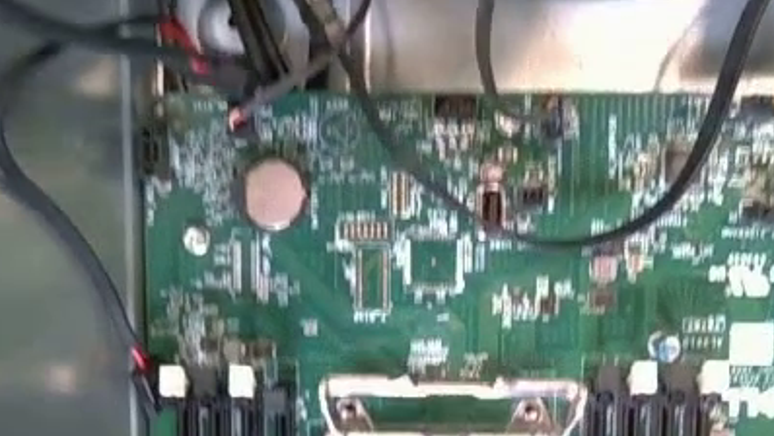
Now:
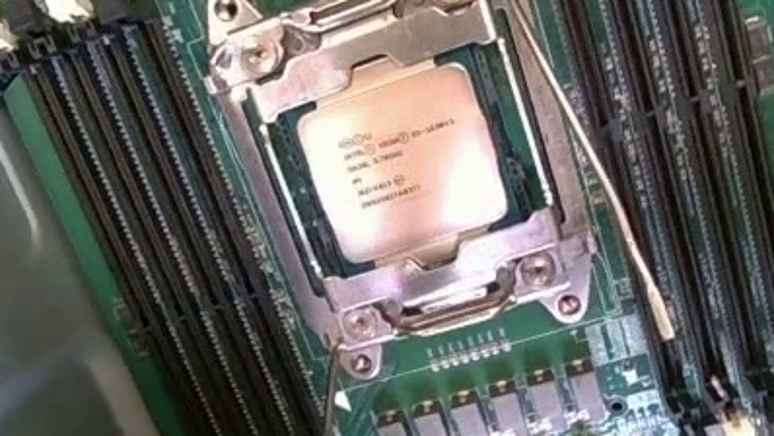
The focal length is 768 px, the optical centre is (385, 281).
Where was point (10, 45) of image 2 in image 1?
[185, 395]
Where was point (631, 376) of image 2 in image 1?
out of view
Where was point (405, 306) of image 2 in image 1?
out of view
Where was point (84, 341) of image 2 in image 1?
out of view
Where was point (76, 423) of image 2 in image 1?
out of view
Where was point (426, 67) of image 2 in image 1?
out of view
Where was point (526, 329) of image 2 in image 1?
out of view
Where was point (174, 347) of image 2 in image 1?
out of view
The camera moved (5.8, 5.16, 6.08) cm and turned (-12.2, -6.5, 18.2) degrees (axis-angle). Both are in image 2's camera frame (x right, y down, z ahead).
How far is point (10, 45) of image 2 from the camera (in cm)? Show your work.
Match in image 1: (185, 395)
Lens distortion: small
Corrected for the turn = (185, 395) rotated by (12.2, 6.5, -18.2) degrees = (295, 274)
Parallax in x = 295 − 10 = 285 px
Pixels from centre = 295 − 385 = -90 px
Depth = (focal length × move right − pixels from centre × move ahead) ÷ parallax = (768 × 5.8 − (-90) × 6.08) ÷ 285 = (4454.4 − (-547.2)) ÷ 285 = 5001.6 ÷ 285 = 17.5 cm
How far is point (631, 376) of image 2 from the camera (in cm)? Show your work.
Match in image 1: out of view, so can't triangulate
Estimated depth ≈ 20.1 cm
